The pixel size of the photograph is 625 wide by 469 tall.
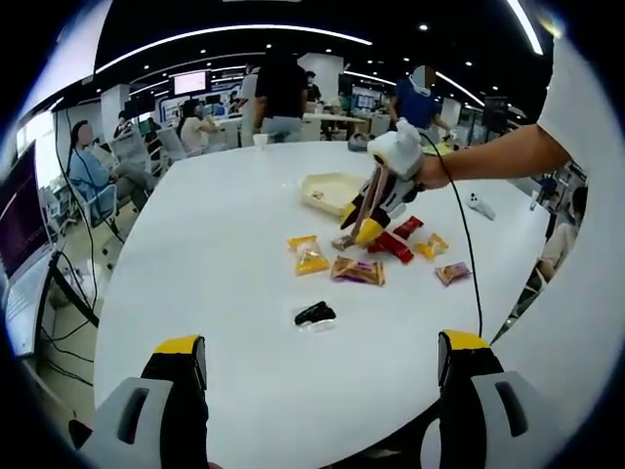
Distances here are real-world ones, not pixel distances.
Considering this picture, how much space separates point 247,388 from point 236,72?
6.835 metres

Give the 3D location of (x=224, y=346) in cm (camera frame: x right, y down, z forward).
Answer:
(-11.6, 13.1, 21.2)

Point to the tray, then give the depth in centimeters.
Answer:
(327, 191), 54.8 centimeters

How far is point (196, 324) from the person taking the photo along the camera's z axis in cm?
22.8

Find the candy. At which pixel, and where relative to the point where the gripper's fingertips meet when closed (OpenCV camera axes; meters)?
(342,241), offset (0.046, -0.047, 0.249)

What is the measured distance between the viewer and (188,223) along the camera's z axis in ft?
1.349

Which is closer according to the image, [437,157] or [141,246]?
[437,157]

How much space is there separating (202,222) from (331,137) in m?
3.928

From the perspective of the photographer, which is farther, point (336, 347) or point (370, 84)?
point (370, 84)

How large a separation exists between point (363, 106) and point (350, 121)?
2776 millimetres

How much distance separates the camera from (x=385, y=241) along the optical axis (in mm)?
379

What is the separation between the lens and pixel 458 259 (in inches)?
14.33

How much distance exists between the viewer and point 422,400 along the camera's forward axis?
0.164 metres

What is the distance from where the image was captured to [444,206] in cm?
56.0

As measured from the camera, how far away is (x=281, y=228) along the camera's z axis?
0.412 meters

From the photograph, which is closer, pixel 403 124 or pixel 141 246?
pixel 403 124

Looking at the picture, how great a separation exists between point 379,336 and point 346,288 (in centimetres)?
8.9

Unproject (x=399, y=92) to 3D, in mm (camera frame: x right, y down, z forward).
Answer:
(675, -1219, 1292)

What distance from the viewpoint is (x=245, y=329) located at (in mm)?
235
